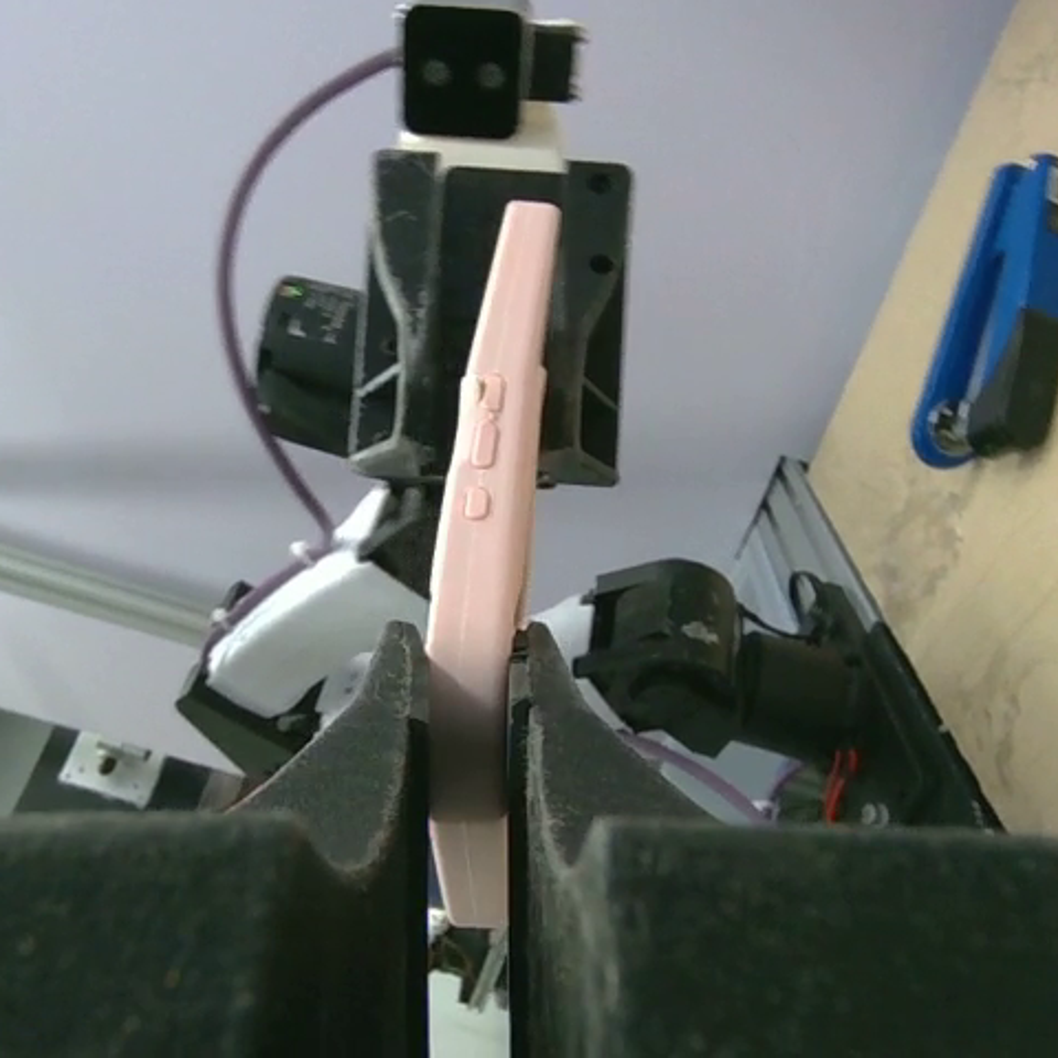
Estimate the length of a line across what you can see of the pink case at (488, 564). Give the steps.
Physical size: about 1.3 cm
Edges: (434, 560), (526, 567)
Size in the image = sqrt((526 - 434)^2 + (567 - 560)^2) = 92 px
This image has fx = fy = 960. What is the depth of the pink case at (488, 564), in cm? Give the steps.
Distance from the camera = focal length * physical size / size in the image = 960 * 1.3 / 92 = 13.6 cm
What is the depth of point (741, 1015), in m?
0.033
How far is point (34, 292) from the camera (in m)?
0.764
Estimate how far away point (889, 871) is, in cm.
3.4
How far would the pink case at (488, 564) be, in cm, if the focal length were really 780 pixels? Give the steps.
Distance from the camera = focal length * physical size / size in the image = 780 * 1.3 / 92 = 11.0 cm
